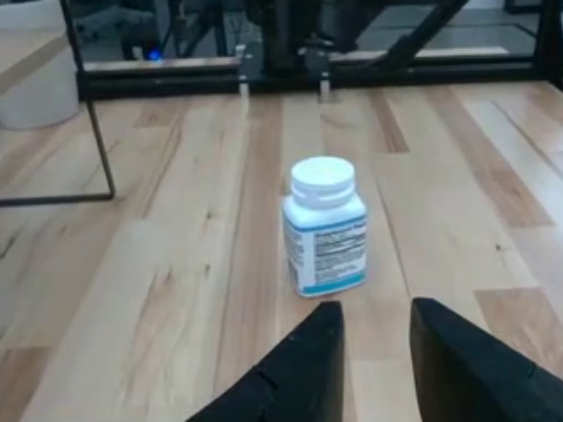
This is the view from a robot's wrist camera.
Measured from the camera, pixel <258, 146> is 23.0 inches away.
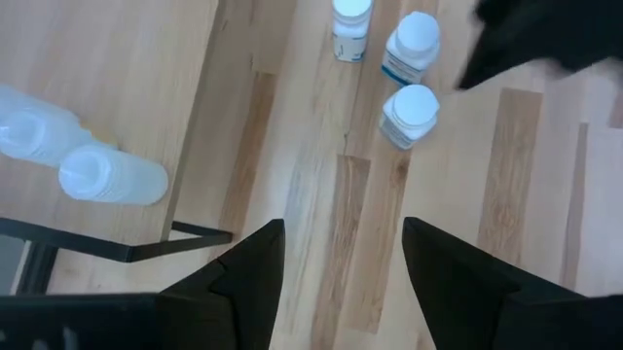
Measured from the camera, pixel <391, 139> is 14.0 inches away.
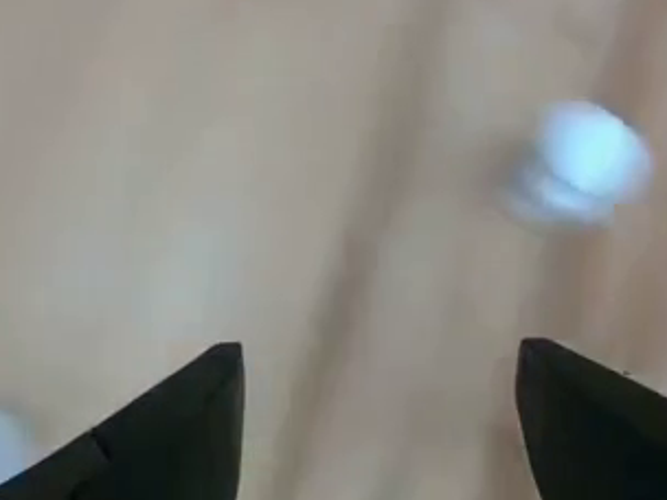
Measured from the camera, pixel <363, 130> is 15.3 inches away.
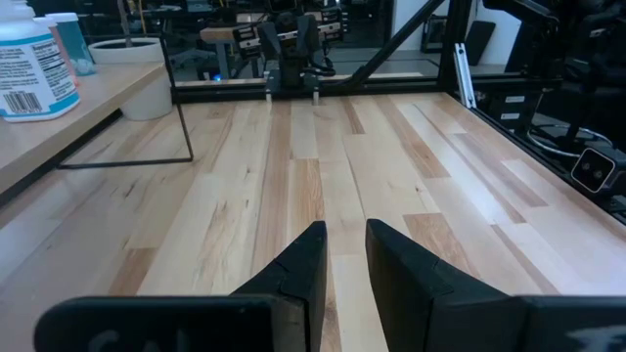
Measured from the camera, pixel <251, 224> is 14.1 inches away.
